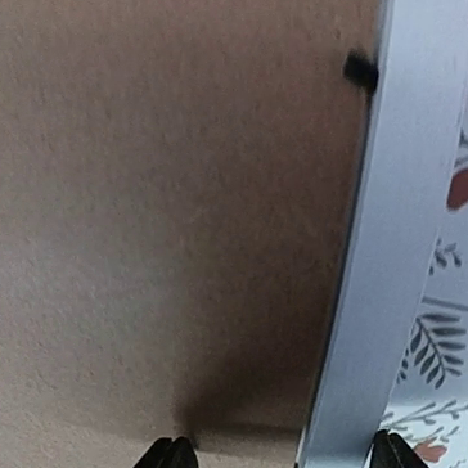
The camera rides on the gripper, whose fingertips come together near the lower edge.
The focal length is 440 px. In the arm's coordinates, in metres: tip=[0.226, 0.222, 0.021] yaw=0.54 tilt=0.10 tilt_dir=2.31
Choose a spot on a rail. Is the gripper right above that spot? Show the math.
Rail: pixel (397, 184)
Spot straight below the gripper: (277, 432)
Offset right in the picture ≈ 0.024 m
Offset up in the picture ≈ 0.062 m
Picture right, in the arm's axes = (cos(yaw), sin(yaw)) = (cos(0.54), sin(0.54)) = (0.858, 0.514)
Picture up, in the arm's axes = (-sin(yaw), cos(yaw)) = (-0.514, 0.858)
Move = offset right × picture right + offset up × picture up = 0.024 × (0.858, 0.514) + 0.062 × (-0.514, 0.858) = (-0.011, 0.066) m
Goal = tip + move = (0.226, 0.222) + (-0.011, 0.066) = (0.215, 0.288) m
Distance to move = √((-0.011)² + 0.066²) = 0.067 m
Lined up (within 0.02 m)? 0.067 ≥ 0.02, so no
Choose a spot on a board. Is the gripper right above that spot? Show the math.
Board: pixel (89, 184)
Spot straight below the gripper: (277, 432)
Offset right in the picture ≈ -0.035 m
Offset up in the picture ≈ 0.064 m
Picture right, in the arm's axes = (cos(yaw), sin(yaw)) = (cos(0.54), sin(0.54)) = (0.858, 0.514)
Picture up, in the arm's axes = (-sin(yaw), cos(yaw)) = (-0.514, 0.858)
Move = offset right × picture right + offset up × picture up = -0.035 × (0.858, 0.514) + 0.064 × (-0.514, 0.858) = (-0.063, 0.037) m
Goal = tip + move = (0.226, 0.222) + (-0.063, 0.037) = (0.163, 0.259) m
Distance to move = √((-0.063)² + 0.037²) = 0.073 m
Lined up (within 0.02 m)? 0.073 ≥ 0.02, so no
